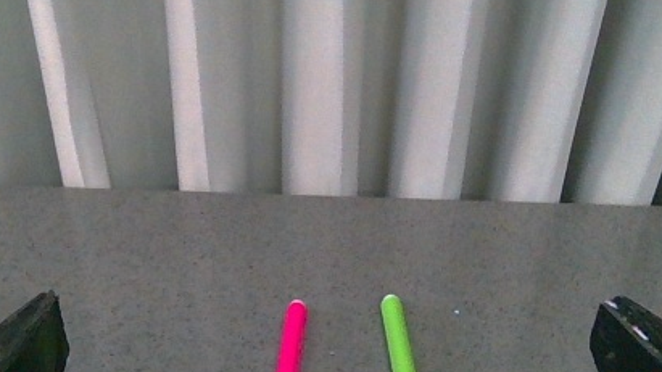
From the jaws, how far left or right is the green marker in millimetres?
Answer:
right by 83mm
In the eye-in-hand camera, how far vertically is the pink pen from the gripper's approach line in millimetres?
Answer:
down by 261mm
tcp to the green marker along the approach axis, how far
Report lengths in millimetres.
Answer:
228mm
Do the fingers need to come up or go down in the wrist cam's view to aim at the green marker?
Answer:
down
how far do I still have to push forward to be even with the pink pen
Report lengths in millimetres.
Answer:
236mm
